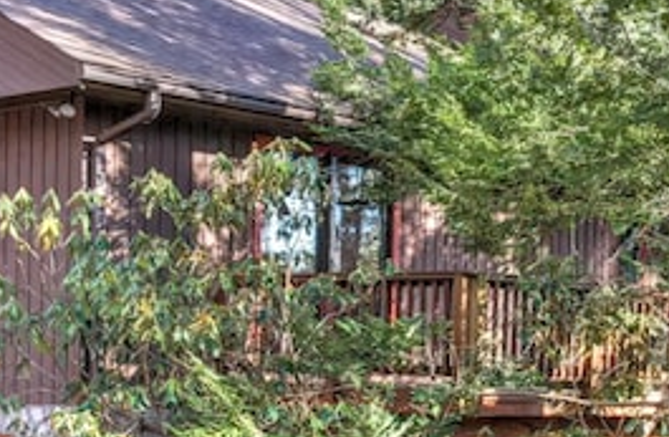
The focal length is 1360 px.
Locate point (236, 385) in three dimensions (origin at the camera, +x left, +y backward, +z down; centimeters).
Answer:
(65, -893, 110)

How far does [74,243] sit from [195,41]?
345 centimetres

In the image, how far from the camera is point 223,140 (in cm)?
1192

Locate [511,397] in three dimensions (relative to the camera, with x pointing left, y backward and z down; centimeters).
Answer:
(-132, -1006, 134)

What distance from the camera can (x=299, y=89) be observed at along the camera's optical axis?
12493 mm

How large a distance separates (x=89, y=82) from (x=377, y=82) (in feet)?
7.21

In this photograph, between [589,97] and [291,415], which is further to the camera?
[291,415]

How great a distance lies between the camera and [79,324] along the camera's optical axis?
946cm

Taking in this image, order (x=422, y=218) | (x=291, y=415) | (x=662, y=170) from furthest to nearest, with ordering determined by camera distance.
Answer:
(x=422, y=218), (x=291, y=415), (x=662, y=170)

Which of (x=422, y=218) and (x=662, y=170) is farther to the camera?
(x=422, y=218)

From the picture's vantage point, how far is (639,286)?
30.5ft

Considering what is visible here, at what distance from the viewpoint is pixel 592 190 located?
24.4ft

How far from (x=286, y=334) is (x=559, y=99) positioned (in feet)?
9.53

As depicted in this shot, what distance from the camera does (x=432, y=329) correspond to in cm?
963

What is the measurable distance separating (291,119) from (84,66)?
2253mm

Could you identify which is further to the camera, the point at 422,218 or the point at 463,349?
the point at 422,218

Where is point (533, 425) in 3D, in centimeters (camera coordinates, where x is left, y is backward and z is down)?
(-166, -1120, 172)

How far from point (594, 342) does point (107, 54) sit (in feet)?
14.4

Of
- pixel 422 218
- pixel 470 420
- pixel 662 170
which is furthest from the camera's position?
pixel 422 218

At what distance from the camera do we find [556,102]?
7.45 m

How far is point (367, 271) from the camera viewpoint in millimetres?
9813

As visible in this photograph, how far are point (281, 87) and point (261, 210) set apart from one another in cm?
138

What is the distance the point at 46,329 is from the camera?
10.5 metres
